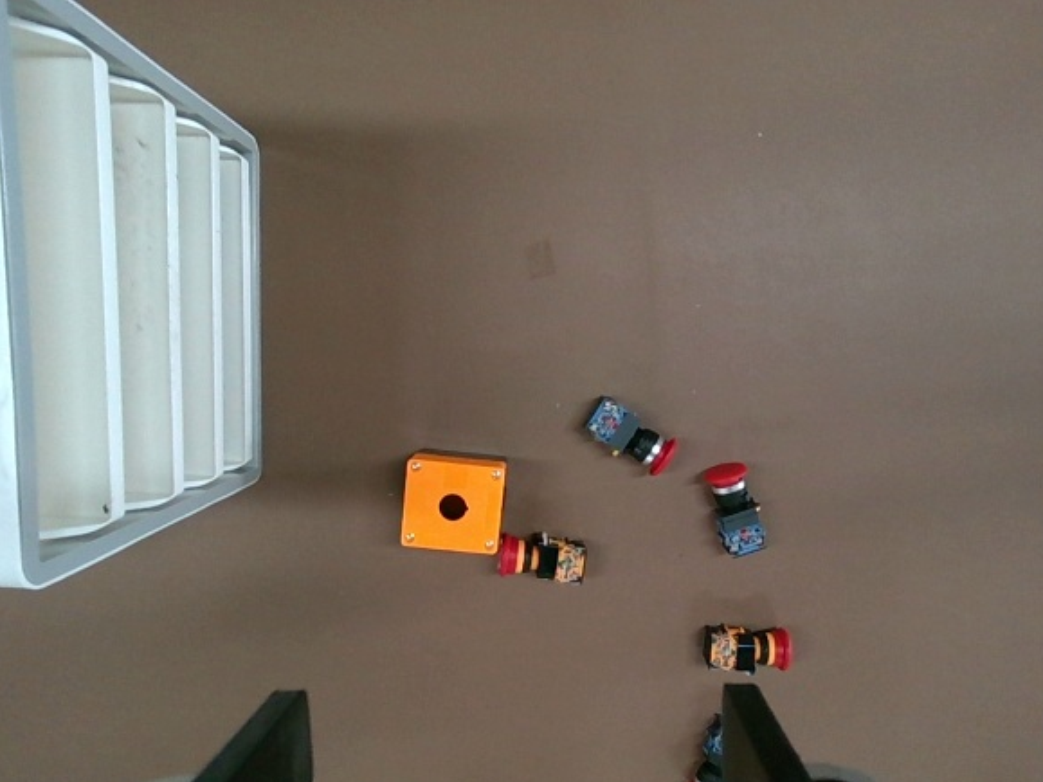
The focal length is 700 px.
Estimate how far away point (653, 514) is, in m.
0.63
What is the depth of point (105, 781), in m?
0.63
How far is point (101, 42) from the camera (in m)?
0.36
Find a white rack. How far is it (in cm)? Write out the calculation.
Pixel: (103, 426)
Opposite edges: (121, 40), (121, 546)
Apparent size = 546 - 40 = 506 px
Real size ≈ 28.3 cm
Depth = focal length · real size / apparent size = 700 · 28.3 / 506 = 39.2 cm
